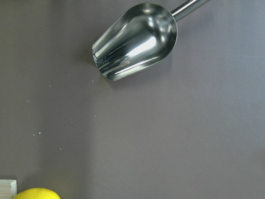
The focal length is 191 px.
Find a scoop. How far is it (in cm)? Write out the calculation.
Location: (136, 41)
Edge pixels: (128, 9), (170, 53)
Apparent span = sqrt((170 - 128)^2 + (53 - 9)^2) = 61 px
Actual span ≈ 9.4 cm
Distance = focal length * actual span / apparent span = 191 * 9.4 / 61 = 29.4 cm
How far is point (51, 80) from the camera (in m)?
0.339
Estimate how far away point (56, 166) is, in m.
0.344
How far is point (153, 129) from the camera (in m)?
0.348
